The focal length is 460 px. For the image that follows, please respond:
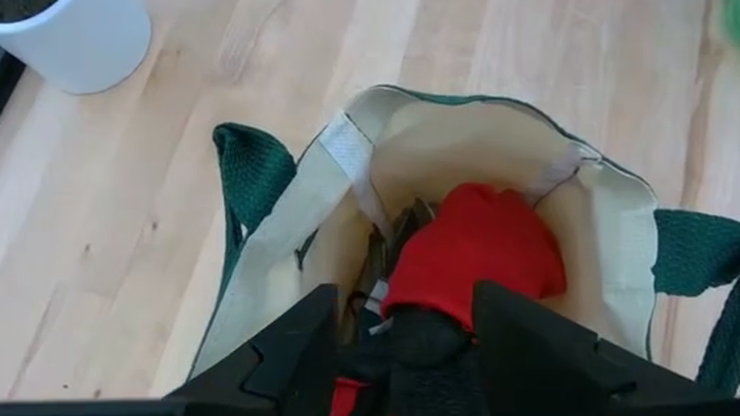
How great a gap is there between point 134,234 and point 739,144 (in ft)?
1.263

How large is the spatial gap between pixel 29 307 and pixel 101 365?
0.231 feet

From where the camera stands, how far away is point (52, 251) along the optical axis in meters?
0.310

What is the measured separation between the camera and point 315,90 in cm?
32.5

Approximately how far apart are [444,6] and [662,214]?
0.813 ft

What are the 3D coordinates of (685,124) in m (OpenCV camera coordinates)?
(0.193, -0.051, 0.287)

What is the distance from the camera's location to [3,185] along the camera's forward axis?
1.085 ft

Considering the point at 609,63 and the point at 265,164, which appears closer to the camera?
the point at 265,164

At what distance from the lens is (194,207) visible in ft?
1.011

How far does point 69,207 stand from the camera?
31.9cm

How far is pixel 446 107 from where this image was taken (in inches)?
6.39

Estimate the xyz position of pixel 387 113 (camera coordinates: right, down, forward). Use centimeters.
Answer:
(0.6, -3.3, 16.1)

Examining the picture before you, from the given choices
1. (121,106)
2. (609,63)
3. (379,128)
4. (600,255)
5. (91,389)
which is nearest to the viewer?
(600,255)

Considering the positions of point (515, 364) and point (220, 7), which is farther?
point (220, 7)

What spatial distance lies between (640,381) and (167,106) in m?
0.346

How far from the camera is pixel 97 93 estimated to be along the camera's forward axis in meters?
0.347

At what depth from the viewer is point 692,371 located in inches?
9.64

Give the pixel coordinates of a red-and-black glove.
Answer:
(476,254)
